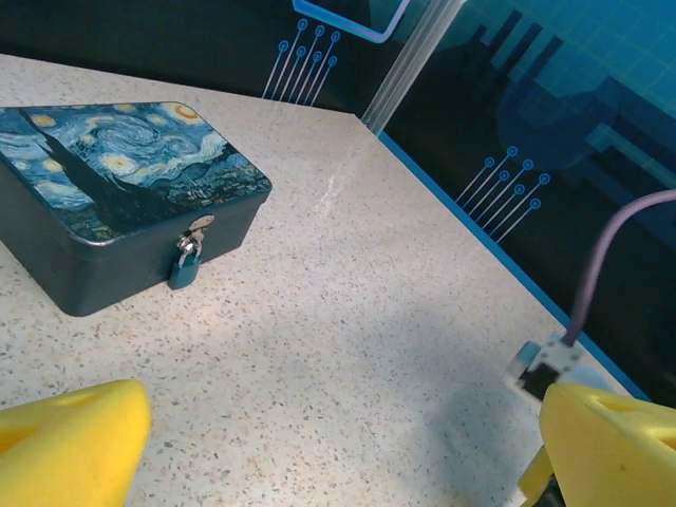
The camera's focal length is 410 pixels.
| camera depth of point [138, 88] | 0.51 metres. |
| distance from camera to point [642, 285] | 0.61 metres. |
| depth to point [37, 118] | 0.27 metres. |
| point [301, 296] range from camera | 0.39 metres. |
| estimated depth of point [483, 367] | 0.45 metres. |
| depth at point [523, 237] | 0.72 metres. |
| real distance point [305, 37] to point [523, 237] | 0.49 metres. |
